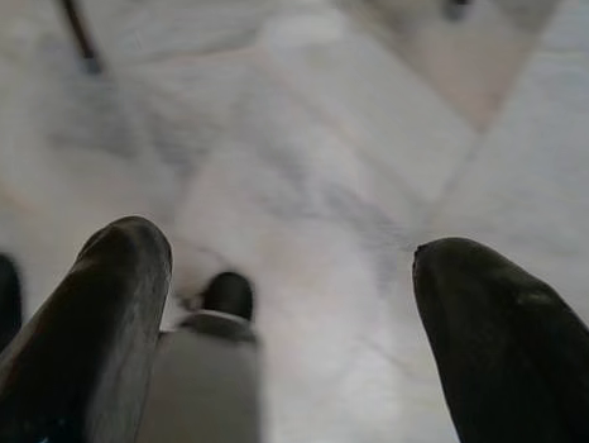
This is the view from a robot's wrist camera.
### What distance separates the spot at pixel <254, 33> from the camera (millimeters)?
636mm

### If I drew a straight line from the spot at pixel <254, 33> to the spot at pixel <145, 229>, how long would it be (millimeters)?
590mm

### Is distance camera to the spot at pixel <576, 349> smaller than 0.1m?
yes

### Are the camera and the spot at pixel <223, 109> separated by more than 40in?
no

